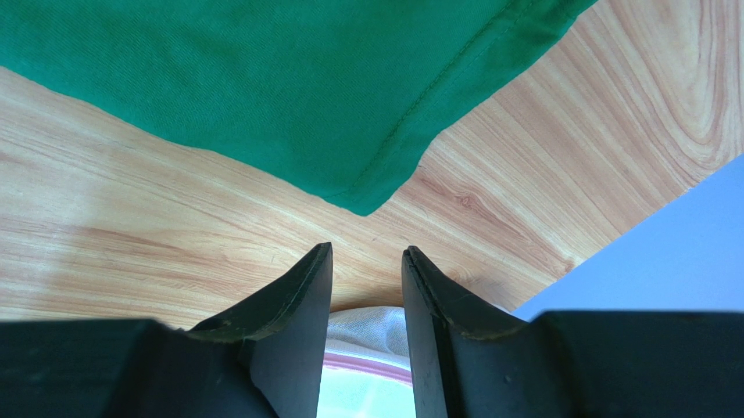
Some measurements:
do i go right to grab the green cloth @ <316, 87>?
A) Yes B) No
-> B)
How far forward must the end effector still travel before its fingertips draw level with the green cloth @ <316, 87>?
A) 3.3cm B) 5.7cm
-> A)
